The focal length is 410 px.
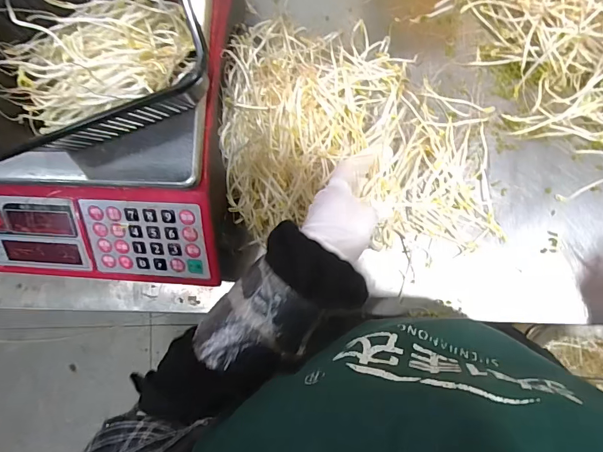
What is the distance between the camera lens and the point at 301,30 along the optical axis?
0.437 m

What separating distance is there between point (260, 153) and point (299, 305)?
0.168 meters

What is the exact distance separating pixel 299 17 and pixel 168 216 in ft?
0.842

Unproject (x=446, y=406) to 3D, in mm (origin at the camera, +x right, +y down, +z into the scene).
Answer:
(72, 89, 194)

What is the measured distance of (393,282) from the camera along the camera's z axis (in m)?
0.401

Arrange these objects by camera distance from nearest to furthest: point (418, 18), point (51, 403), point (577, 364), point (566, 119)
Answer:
point (566, 119), point (418, 18), point (577, 364), point (51, 403)

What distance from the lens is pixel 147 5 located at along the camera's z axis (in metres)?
0.325

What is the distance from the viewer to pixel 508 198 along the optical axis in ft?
1.267

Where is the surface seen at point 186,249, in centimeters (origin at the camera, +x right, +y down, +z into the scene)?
(-10.5, 2.2, 39.2)

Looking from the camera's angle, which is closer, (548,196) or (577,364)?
(548,196)

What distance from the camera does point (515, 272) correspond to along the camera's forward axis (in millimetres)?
382

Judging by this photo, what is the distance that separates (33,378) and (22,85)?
4.024 feet

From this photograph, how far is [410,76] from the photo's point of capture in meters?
0.420

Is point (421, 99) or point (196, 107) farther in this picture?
point (421, 99)

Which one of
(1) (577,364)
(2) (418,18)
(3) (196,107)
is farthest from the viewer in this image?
(1) (577,364)

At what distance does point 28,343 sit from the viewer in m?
1.220

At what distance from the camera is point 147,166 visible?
1.162ft

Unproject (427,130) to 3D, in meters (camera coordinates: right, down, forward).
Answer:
(0.130, -0.098, 0.403)

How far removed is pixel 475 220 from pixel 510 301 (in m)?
0.086

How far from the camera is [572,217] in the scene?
1.237 feet

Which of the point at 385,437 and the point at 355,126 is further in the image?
the point at 355,126

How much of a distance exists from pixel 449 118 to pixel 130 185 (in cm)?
30.8

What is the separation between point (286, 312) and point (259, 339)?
0.029 m
